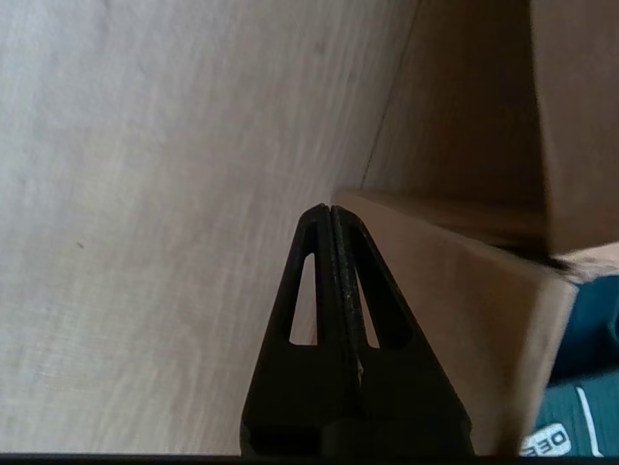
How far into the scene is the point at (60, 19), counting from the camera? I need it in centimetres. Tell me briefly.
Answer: That's 15.6 cm.
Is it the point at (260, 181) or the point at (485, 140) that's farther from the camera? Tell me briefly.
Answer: The point at (485, 140) is deeper.
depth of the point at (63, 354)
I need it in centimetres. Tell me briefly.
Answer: Estimated at 18.1 cm.
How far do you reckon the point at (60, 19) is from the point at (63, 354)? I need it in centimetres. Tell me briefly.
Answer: It comes to 13.9 cm.
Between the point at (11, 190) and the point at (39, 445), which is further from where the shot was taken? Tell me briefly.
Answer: The point at (39, 445), it's more distant.
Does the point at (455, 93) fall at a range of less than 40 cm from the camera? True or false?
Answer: true
